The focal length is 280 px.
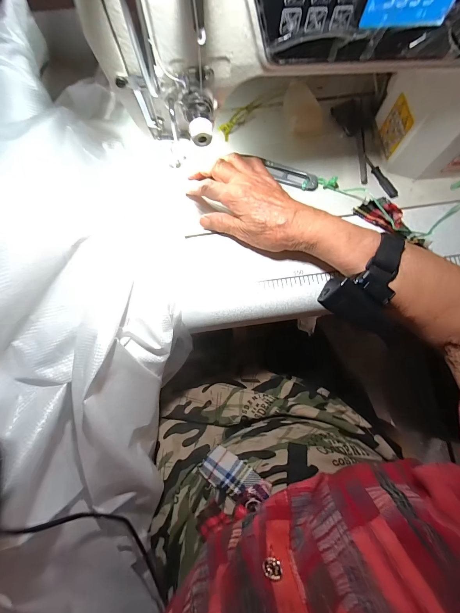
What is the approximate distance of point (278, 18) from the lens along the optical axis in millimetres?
169

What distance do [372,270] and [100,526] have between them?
42.7 cm

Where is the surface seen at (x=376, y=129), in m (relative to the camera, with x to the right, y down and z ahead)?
(0.184, -0.222, 0.346)

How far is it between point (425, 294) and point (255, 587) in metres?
0.27

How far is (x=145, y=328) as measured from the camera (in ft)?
0.96

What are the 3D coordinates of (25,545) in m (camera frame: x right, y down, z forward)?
(-0.228, 0.267, 0.308)

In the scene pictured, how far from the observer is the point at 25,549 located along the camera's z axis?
0.31 metres

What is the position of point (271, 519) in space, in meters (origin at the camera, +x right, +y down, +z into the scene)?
(0.034, 0.174, 0.226)

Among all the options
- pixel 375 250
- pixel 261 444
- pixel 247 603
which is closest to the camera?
pixel 247 603

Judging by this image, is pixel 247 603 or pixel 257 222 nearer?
pixel 247 603

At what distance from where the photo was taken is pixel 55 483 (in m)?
0.29

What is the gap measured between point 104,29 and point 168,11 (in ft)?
0.14

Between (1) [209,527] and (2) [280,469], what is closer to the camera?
(1) [209,527]

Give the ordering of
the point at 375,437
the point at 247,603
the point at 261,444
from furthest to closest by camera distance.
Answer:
the point at 375,437 → the point at 261,444 → the point at 247,603

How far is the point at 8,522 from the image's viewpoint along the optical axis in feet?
0.72

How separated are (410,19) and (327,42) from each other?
5.3 cm

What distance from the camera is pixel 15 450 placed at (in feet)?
0.77

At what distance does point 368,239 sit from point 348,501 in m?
0.23

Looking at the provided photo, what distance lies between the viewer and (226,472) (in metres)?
0.34

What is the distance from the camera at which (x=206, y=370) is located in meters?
0.49

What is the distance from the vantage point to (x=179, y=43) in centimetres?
18.1

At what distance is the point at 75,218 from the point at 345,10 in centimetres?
25.9

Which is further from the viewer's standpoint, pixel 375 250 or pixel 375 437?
pixel 375 437
